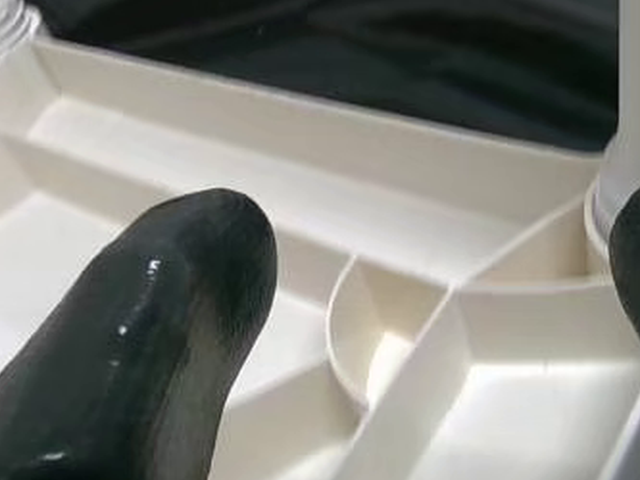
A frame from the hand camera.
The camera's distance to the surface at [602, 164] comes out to 18.3cm.
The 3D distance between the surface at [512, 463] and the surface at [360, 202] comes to 10.2cm.
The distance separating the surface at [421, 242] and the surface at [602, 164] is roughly 5.7cm.
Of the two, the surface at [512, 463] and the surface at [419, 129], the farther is the surface at [419, 129].
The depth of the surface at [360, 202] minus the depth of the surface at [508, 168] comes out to 4.0cm.
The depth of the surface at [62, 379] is 6.4cm.
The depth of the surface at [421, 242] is 22.0cm.
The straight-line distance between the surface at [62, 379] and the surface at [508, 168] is 15.9cm.
